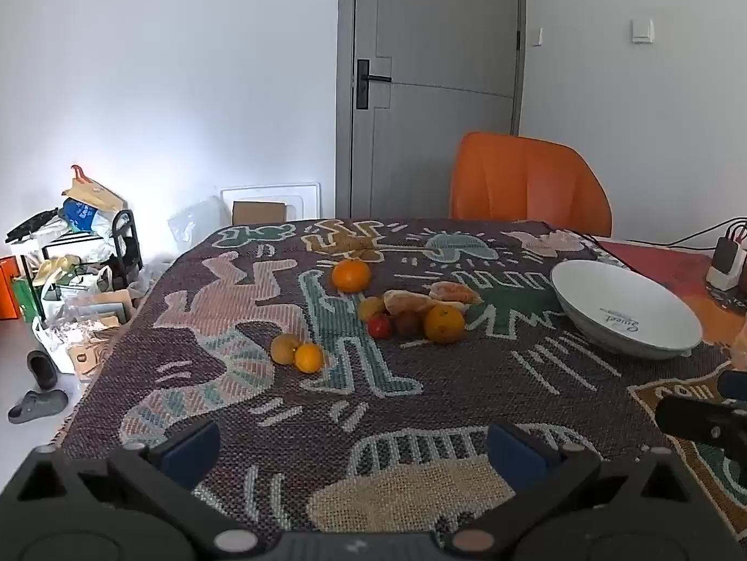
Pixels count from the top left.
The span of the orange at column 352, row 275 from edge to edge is 44 millimeters.
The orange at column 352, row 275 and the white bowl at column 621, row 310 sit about 341 millimeters from each other.
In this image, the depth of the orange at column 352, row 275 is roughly 445 millimeters.
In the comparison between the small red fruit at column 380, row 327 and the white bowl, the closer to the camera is the small red fruit.
